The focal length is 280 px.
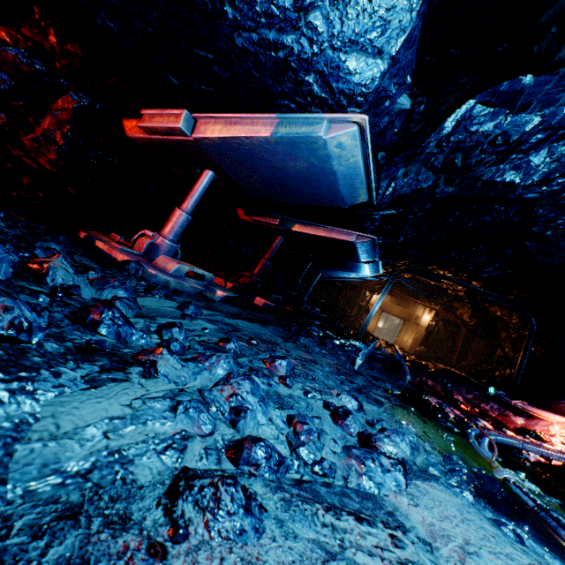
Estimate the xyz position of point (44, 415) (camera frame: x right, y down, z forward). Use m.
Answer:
(-0.67, 0.37, 0.80)

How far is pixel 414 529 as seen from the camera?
42.8 inches

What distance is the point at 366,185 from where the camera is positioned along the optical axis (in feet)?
11.9

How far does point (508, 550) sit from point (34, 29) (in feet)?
20.8

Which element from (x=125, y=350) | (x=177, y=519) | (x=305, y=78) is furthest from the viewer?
(x=305, y=78)

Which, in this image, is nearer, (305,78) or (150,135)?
(305,78)

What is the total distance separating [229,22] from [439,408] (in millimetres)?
5053

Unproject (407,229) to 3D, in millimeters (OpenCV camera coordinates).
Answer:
(3524, -1507, 7969)

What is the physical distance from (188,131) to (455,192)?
4108mm

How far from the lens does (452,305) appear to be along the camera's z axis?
55.9ft

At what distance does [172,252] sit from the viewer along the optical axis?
4.12 meters

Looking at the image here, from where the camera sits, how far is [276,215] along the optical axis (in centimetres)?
582

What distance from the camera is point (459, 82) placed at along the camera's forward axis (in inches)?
163

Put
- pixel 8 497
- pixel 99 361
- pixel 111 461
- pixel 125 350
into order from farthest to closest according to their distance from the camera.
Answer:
pixel 125 350 → pixel 99 361 → pixel 111 461 → pixel 8 497

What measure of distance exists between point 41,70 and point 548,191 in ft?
23.3

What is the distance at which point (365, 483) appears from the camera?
4.10ft

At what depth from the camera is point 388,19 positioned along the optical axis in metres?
2.01

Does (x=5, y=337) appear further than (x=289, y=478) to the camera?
No

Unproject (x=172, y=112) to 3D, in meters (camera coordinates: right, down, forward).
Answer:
(-1.22, -1.89, 3.13)

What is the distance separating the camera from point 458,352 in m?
19.8

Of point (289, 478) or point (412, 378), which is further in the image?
point (412, 378)

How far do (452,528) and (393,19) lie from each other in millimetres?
3004

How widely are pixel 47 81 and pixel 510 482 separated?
22.6ft
